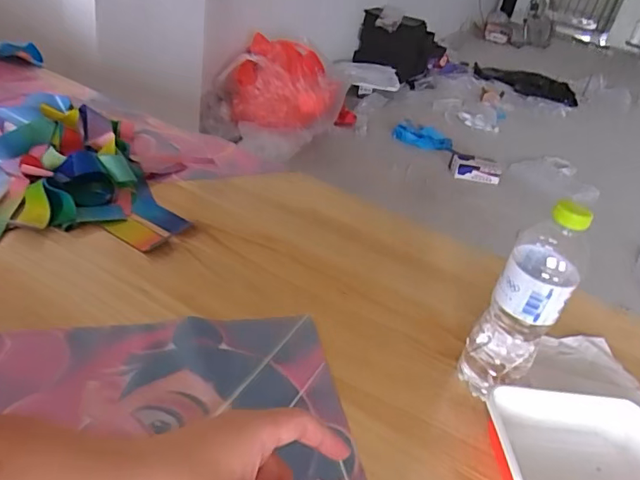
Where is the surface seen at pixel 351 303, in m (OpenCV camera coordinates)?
(0.036, 0.073, 0.592)

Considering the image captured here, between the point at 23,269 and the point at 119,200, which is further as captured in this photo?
the point at 119,200

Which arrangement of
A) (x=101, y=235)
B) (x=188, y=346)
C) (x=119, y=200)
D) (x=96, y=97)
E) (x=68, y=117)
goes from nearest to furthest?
(x=188, y=346), (x=101, y=235), (x=119, y=200), (x=68, y=117), (x=96, y=97)

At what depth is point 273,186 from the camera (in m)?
0.793

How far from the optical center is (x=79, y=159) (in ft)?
2.348

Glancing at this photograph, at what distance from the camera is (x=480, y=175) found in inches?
82.61

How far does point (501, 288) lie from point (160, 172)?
22.23 inches

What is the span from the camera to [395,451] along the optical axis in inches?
18.11

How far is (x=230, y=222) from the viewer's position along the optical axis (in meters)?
0.693

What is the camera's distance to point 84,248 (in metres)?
0.619

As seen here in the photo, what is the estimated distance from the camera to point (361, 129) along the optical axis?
2.458 meters

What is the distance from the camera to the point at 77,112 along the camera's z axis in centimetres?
87.1

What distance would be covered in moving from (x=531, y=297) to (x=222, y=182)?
0.507 m

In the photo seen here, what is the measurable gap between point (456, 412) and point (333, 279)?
0.207 m

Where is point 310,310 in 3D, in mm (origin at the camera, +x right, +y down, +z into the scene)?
(-11, 79, 574)

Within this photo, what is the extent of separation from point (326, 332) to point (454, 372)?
0.140 meters

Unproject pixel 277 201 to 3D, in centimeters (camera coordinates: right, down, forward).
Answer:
(-6.4, -5.9, 75.7)

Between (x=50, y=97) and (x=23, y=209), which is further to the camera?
(x=50, y=97)

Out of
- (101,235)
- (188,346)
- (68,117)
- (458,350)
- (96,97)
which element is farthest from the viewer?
(96,97)

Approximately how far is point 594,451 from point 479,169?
1.749 meters

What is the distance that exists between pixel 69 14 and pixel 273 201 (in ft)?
5.304

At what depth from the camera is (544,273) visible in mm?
420

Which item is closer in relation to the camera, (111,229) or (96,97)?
(111,229)
